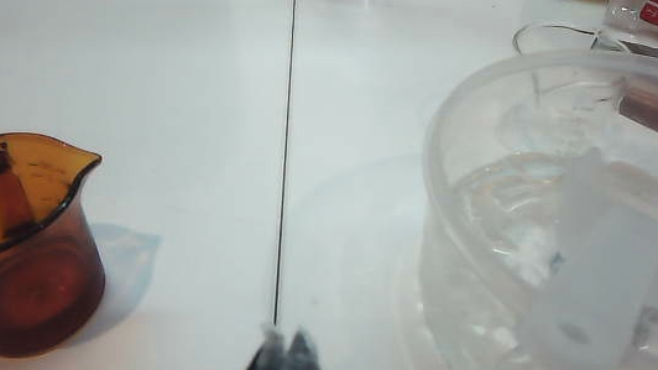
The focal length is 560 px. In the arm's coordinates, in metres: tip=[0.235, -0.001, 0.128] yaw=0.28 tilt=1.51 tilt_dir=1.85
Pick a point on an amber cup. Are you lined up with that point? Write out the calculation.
Amber cup: at (14, 244)
Spot straight below the gripper: below the picture
Offset right in the picture ≈ -0.089 m
Offset up in the picture ≈ 0.059 m
Picture right, in the arm's axes = (cos(yaw), sin(yaw)) = (cos(0.28), sin(0.28)) = (0.961, 0.276)
Picture up, in the arm's axes = (-sin(yaw), cos(yaw)) = (-0.276, 0.961)
Move = offset right * picture right + offset up * picture up = -0.089 * (0.961, 0.276) + 0.059 * (-0.276, 0.961) = (-0.102, 0.032) m
New position = tip + move = (0.235, -0.001) + (-0.102, 0.032) = (0.133, 0.031) m
Length of the move = sqrt((-0.102)^2 + 0.032^2) = 0.107 m
Lined up (within 0.02 m)? 0.107 >= 0.02, so no
